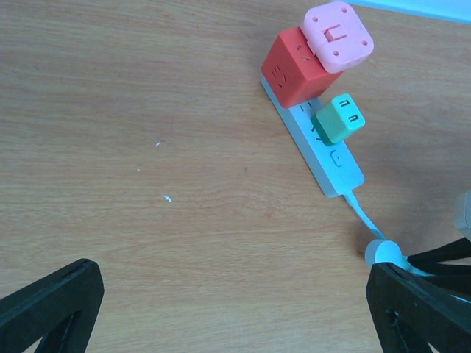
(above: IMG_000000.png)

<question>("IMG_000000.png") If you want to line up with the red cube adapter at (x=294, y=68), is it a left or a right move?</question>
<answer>Right</answer>
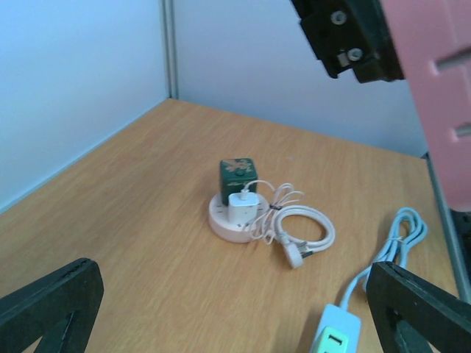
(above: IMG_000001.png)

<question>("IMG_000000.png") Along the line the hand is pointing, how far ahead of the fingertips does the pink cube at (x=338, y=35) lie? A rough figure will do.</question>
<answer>23 cm</answer>
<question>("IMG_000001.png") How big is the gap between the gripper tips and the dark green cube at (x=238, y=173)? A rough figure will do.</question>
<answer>36 cm</answer>
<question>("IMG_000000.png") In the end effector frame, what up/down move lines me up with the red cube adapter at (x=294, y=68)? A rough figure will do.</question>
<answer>Up: 4 cm</answer>
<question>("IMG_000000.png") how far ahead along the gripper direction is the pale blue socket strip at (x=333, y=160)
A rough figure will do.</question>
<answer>23 cm</answer>
